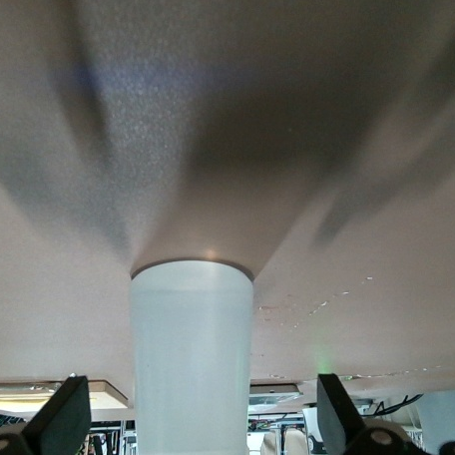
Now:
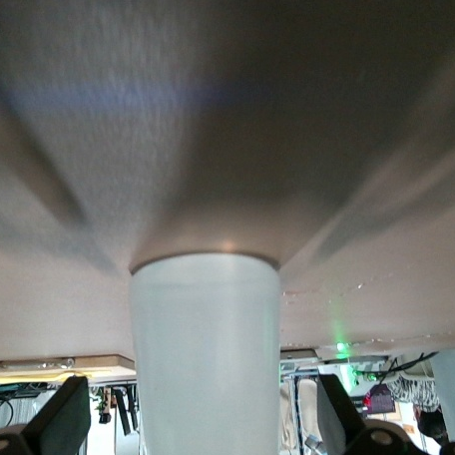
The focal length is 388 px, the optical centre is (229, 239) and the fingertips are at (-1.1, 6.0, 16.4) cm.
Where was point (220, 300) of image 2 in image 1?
[203, 309]
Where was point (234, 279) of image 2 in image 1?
[216, 288]
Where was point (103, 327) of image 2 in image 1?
[97, 341]
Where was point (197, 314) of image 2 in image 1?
[184, 323]
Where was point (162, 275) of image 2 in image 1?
[157, 280]
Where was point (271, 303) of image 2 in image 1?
[246, 316]
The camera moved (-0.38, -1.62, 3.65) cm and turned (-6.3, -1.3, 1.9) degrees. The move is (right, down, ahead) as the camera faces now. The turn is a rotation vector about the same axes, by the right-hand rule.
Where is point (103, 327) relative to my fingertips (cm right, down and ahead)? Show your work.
Same point in image 1: (97, 341)
Lens distortion: small
Without the rotation = (97, 341) rotated by (6.3, 1.3, -1.9) degrees = (112, 300)
Disparity in y = 300 - 327 = -27 px
Pixels from centre = 300 - 239 = 61 px
Depth = (focal length × move down - pixels from centre × move ahead) / disparity = (388 × (-1.62) - 61 × 3.65) / (-27) = (-628.56 - 222.65) / (-27) = -851.21 / (-27) = 31.5 cm
Right of the camera ≈ -10.4 cm
Down from the camera ≈ 7.3 cm
From the fingertips = (right, down, depth) - fingertips = (-10.4, 7.3, 31.5) - (-1.1, 6.0, 16.4) = (-9.3, 1.3, 15.1) cm
Between the fingers? no
